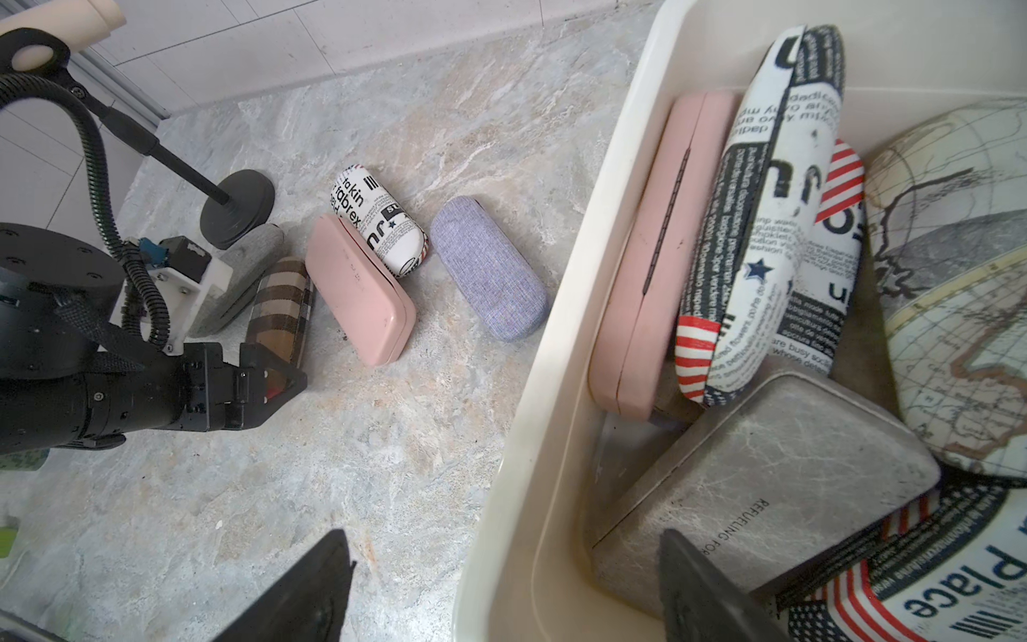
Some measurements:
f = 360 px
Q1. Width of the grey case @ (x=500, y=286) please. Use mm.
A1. 62

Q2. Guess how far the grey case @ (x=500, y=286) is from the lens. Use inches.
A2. 12.6

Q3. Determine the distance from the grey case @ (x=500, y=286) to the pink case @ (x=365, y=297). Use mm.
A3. 132

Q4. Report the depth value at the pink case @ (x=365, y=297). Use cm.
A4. 34.5

